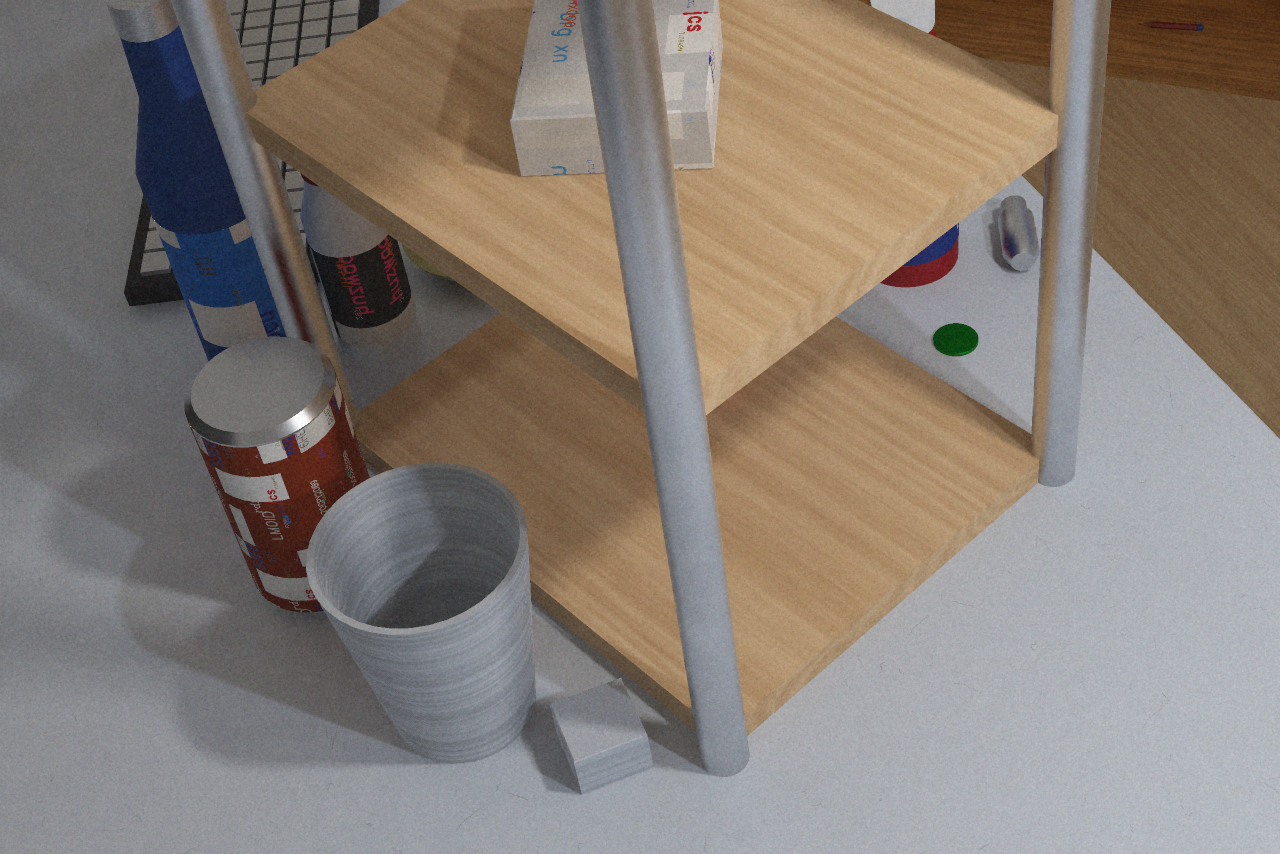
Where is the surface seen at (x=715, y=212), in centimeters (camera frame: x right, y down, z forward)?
(2.9, -8.1, 71.2)

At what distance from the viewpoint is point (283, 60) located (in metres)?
1.164

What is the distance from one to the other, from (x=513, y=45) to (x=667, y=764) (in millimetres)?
312

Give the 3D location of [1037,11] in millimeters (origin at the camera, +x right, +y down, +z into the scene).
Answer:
(570, -596, 2704)

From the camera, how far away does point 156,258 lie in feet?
3.425

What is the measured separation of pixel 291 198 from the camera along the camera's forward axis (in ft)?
3.502

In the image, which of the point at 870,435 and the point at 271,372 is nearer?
the point at 271,372

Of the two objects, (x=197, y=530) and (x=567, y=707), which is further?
(x=197, y=530)

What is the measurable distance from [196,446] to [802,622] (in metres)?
0.337

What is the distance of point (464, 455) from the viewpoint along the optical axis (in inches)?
35.99

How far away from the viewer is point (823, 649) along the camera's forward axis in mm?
812

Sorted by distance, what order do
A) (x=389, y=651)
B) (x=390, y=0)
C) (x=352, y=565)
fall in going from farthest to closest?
(x=390, y=0), (x=352, y=565), (x=389, y=651)

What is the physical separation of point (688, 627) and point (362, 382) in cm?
32.4

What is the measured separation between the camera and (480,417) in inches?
36.65

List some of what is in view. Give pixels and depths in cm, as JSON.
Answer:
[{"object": "bottle", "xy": [360, 281], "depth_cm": 94.4}, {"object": "plug", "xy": [1018, 233], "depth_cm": 97.4}]

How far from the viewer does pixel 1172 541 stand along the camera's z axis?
84.8 centimetres

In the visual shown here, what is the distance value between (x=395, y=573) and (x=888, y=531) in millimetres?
222

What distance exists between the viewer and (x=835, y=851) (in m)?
0.759
